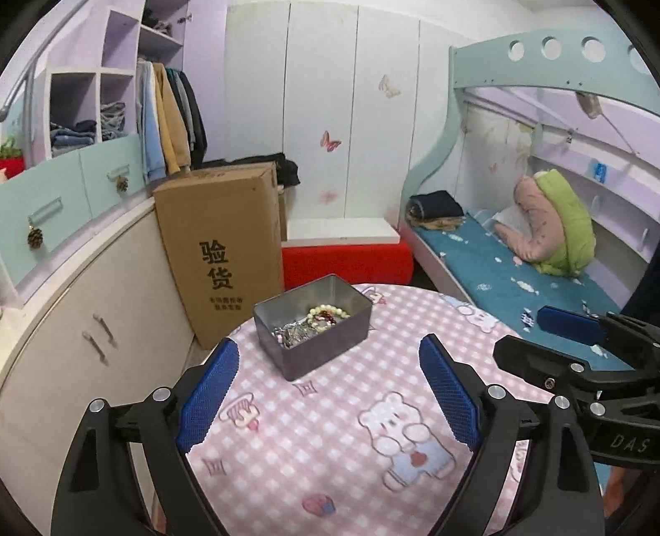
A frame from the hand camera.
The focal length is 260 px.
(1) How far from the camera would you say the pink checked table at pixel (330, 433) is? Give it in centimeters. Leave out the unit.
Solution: 24.8
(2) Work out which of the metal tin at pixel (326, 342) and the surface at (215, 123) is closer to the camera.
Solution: metal tin at pixel (326, 342)
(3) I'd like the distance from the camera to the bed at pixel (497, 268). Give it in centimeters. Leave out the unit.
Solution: 111.9
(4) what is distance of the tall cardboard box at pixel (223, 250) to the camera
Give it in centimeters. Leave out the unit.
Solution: 90.4
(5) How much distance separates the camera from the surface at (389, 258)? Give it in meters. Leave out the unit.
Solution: 1.439
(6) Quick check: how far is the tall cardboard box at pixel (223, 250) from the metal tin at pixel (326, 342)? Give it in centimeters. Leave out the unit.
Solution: 72.8
